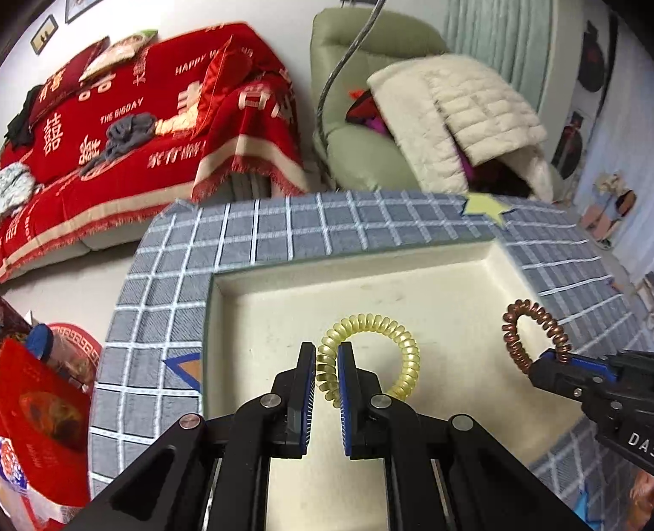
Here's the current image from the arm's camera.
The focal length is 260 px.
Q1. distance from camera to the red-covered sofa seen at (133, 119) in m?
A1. 0.830 metres

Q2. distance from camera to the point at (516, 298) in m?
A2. 0.221 metres

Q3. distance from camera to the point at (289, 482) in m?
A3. 0.126 metres

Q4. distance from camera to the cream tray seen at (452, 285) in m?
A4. 0.242 metres

